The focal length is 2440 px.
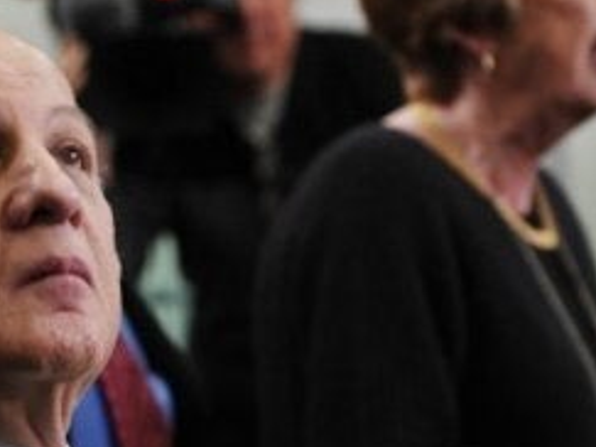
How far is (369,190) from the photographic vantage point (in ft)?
7.52

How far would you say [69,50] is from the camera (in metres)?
3.05

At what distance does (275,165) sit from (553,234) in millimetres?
830

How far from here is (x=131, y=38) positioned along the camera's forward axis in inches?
123

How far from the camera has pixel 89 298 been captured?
1.60 metres

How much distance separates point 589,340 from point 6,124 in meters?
0.89

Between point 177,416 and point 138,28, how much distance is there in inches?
35.6

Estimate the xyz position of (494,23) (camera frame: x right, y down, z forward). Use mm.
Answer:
(199, -202, 2478)

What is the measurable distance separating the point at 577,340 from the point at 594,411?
0.07m

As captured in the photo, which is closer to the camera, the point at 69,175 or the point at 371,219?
the point at 69,175

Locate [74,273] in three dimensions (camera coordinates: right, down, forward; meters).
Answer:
(-0.15, 0.03, 1.60)

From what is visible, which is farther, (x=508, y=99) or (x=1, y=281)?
(x=508, y=99)

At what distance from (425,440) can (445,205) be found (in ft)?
0.76

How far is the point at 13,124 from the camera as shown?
64.9 inches

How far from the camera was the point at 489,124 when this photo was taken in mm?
2482

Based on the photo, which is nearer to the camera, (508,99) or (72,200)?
(72,200)

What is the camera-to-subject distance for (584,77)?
98.1 inches

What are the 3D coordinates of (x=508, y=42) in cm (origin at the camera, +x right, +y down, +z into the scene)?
(21, -18, 248)

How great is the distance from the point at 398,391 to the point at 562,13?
1.61 feet

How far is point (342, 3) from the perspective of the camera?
544 centimetres

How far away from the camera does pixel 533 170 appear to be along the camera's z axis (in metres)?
2.53
